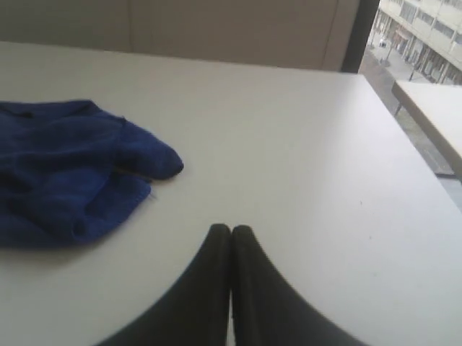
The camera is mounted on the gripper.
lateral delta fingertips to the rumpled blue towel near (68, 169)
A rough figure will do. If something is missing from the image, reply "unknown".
In the left-right direction, the rumpled blue towel near (68, 169) is displaced from the claw by 167 millimeters to the left.
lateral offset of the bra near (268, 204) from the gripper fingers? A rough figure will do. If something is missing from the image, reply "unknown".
unknown
